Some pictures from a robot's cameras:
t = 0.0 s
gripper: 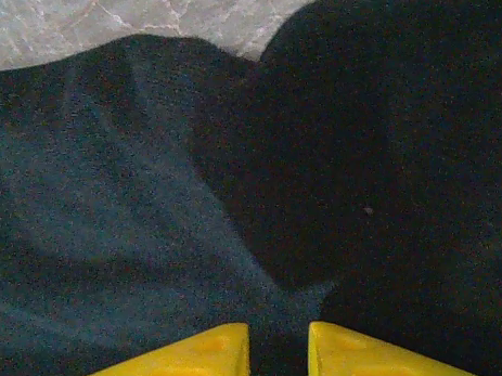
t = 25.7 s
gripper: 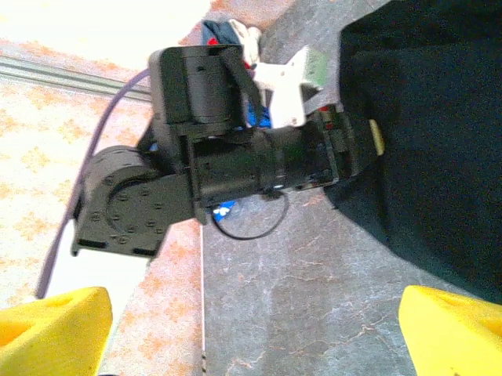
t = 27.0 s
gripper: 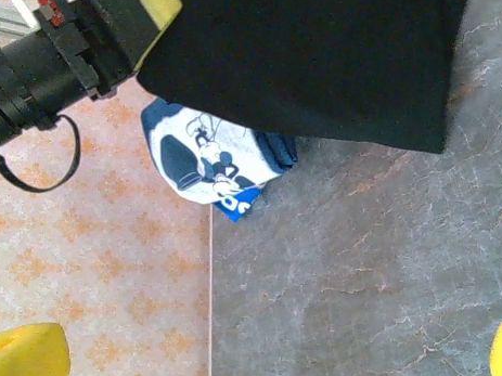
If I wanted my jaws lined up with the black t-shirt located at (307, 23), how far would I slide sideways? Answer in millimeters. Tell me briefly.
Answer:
For the black t-shirt located at (307, 23): 24 mm right.
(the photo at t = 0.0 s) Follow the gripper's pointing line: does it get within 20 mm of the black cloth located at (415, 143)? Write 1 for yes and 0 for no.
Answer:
0
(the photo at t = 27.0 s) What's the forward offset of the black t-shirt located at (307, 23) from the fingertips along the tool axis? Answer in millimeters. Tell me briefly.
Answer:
Close to 301 mm.
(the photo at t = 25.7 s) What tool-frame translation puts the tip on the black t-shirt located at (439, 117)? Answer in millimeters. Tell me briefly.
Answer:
152 mm right, 14 mm up and 181 mm forward from the fingertips.
